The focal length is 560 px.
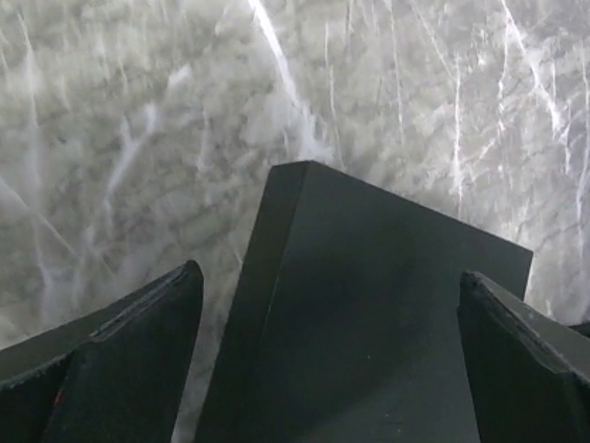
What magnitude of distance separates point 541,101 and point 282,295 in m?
0.159

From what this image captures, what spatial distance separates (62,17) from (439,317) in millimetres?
138

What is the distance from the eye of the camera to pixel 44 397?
0.080 meters

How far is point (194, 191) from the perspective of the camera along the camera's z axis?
165 millimetres

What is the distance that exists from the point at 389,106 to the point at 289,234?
7.5 cm

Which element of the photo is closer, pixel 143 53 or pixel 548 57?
pixel 143 53

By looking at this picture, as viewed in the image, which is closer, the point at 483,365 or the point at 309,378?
the point at 483,365

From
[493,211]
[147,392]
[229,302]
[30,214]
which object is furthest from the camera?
[493,211]

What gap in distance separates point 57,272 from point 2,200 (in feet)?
0.073

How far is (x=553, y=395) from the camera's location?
7.7 centimetres

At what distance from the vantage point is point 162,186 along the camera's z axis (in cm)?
16.1

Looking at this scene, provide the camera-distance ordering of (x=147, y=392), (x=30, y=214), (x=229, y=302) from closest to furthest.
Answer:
(x=147, y=392)
(x=30, y=214)
(x=229, y=302)

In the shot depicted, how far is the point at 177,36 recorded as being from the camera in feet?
0.533

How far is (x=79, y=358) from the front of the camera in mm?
90

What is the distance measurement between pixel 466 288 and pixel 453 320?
0.043 metres

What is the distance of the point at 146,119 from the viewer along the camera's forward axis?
0.521ft

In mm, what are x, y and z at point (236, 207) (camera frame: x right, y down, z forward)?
(-17, -4, 171)

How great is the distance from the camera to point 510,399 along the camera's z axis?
0.327 ft

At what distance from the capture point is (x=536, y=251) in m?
0.234

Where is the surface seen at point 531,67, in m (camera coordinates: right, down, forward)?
(0.103, -0.067, 0.232)

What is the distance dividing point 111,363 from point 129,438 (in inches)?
0.73

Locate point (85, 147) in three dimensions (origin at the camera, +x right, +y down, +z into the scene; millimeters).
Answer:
(-55, -20, 152)

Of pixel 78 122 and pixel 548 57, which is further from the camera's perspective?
pixel 548 57
